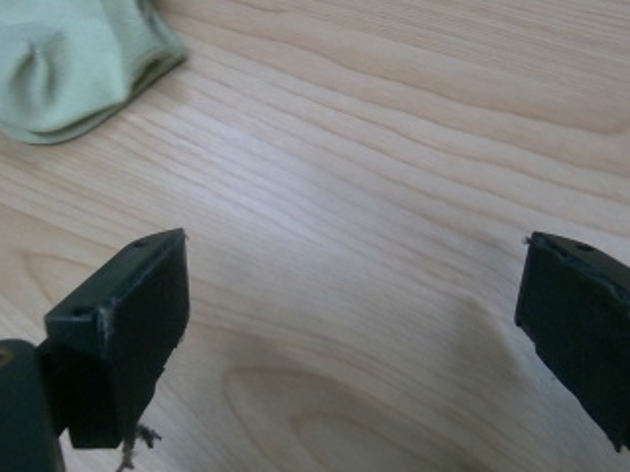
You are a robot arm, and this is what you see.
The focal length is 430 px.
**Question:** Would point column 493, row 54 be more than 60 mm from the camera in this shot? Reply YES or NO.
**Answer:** YES

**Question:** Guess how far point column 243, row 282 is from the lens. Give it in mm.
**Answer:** 123 mm

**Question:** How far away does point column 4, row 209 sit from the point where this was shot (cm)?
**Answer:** 14.1 cm

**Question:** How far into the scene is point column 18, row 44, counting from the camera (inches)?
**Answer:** 5.9 in

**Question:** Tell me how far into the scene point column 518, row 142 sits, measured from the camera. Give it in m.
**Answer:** 0.136 m

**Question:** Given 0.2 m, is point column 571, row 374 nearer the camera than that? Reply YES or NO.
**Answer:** YES

